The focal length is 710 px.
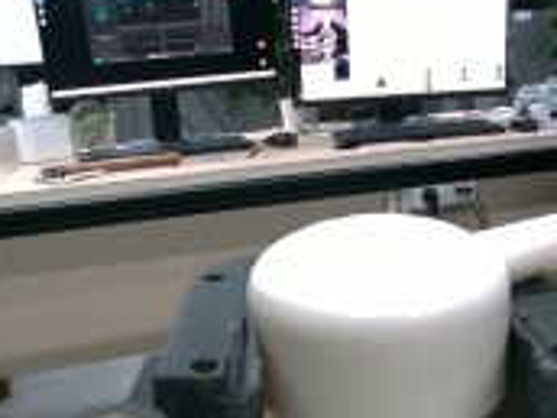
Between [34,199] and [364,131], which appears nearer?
[34,199]

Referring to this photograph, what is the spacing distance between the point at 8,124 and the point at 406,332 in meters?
1.79

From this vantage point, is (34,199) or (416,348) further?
(34,199)

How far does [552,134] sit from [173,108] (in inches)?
37.80

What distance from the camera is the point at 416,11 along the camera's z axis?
5.950 ft

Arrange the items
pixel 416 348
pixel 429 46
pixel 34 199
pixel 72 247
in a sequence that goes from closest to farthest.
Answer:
pixel 416 348
pixel 34 199
pixel 72 247
pixel 429 46

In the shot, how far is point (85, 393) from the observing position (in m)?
2.10

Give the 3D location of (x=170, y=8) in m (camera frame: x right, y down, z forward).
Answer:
(-0.263, -0.486, 1.775)

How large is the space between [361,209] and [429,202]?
0.17m

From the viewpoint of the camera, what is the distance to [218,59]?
1837 millimetres

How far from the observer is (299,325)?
0.08 m

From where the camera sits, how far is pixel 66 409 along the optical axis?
2.00 m

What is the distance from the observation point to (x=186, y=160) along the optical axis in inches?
64.21

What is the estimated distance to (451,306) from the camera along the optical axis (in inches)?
3.19

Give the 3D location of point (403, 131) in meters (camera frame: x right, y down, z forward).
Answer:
(0.309, -0.189, 1.747)

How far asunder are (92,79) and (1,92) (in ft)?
7.76

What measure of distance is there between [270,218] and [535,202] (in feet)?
2.26

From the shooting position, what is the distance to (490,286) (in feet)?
0.28

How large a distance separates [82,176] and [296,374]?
4.883ft

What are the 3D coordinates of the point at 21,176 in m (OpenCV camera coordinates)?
(-0.567, -0.068, 1.588)

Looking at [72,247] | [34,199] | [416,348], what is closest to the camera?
[416,348]

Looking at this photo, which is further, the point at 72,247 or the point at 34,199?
the point at 72,247

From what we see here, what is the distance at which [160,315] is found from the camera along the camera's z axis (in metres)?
1.59
